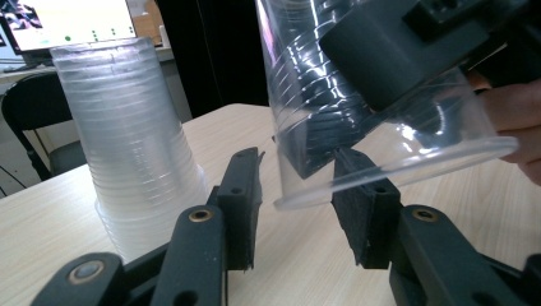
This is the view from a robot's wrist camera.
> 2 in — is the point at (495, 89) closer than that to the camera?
no
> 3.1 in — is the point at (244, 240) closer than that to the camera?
no
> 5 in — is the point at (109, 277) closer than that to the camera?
yes
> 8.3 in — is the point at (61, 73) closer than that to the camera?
yes
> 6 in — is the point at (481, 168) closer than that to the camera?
no
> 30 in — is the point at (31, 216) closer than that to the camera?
yes
